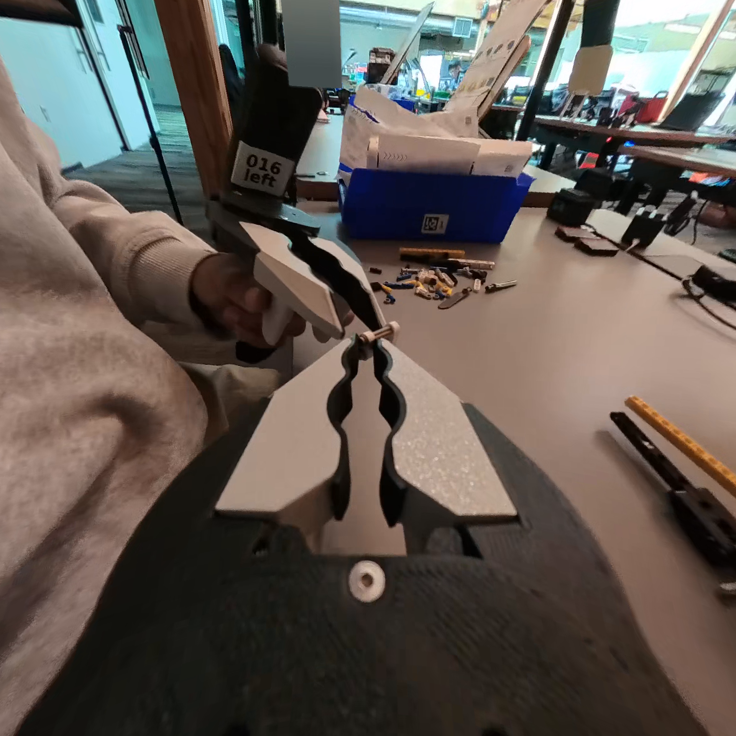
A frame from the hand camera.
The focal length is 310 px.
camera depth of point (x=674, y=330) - 370 mm
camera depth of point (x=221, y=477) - 71 mm
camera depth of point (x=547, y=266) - 486 mm
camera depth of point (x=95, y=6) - 3578 mm
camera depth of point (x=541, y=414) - 258 mm
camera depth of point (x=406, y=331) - 332 mm
